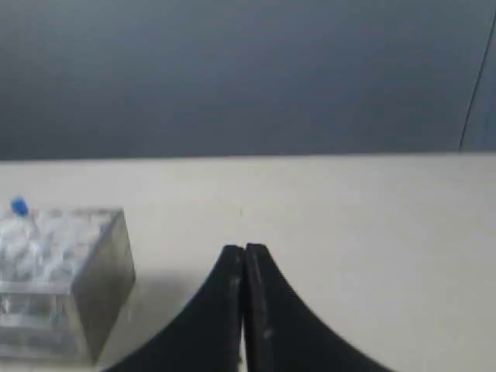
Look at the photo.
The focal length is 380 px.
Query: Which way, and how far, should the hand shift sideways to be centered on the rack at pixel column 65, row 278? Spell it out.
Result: One hundred forty millimetres to the left
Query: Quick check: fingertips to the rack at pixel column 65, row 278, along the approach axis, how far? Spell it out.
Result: One hundred fifty-four millimetres
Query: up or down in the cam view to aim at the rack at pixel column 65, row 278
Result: Down
